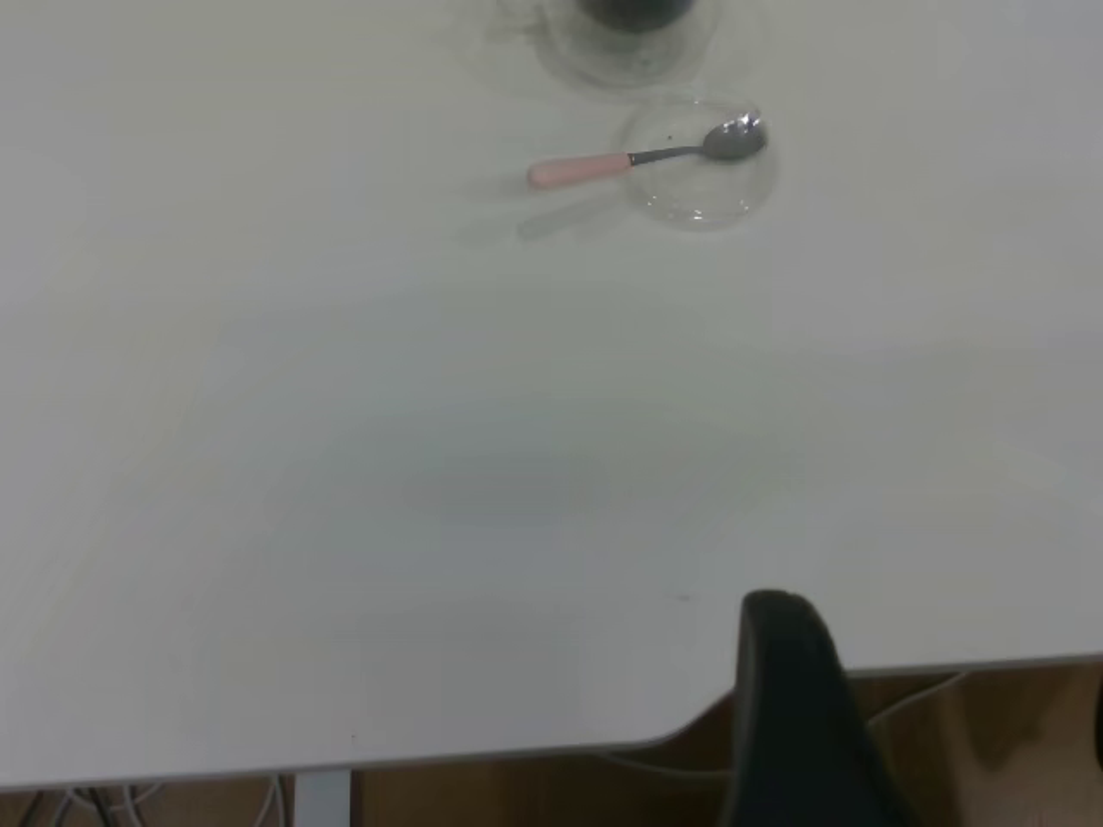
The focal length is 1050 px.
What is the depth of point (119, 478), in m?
0.496
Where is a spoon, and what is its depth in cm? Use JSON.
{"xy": [736, 138], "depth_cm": 59.3}
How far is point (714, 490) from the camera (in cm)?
50.4
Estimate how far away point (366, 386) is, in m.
0.521
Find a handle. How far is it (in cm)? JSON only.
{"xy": [569, 171], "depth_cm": 58.3}
